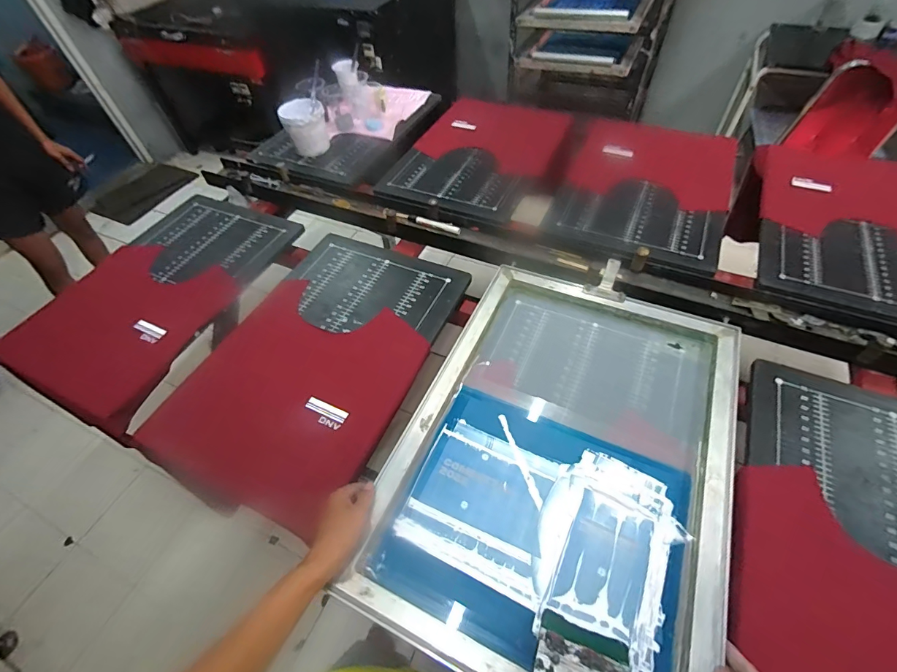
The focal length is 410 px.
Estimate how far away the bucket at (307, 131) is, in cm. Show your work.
Edge pixels: (294, 99), (322, 154)
Physical size ≈ 19.1 cm
Size in the image = √((322 − 294)² + (154 − 99)²) = 62 px
Distance from the camera = focal length × physical size ÷ size in the image = 410 × 19.1 ÷ 62 = 126.3 cm
